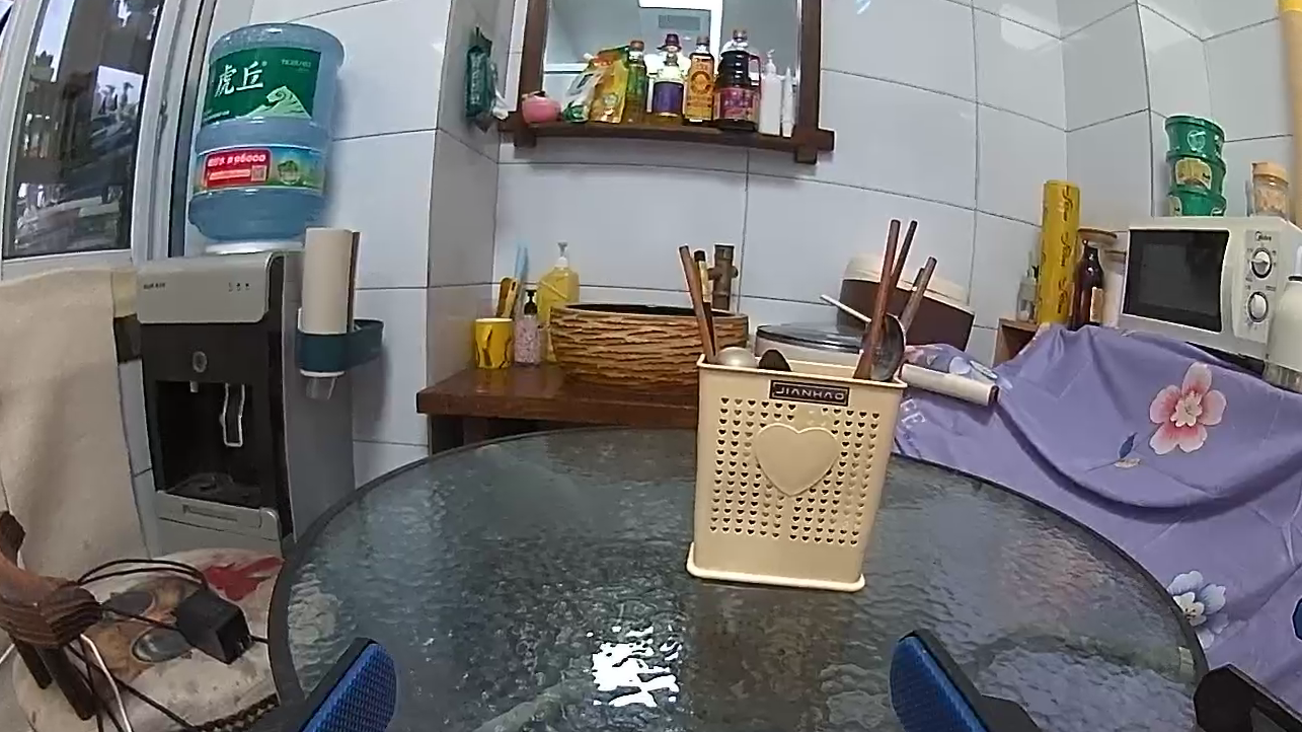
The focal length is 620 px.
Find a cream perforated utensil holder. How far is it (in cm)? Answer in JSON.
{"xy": [793, 477], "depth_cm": 42.0}
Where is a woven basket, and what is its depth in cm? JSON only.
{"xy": [645, 342], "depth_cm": 104.4}
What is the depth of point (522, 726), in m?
0.288
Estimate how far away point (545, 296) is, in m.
1.374
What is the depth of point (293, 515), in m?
0.932
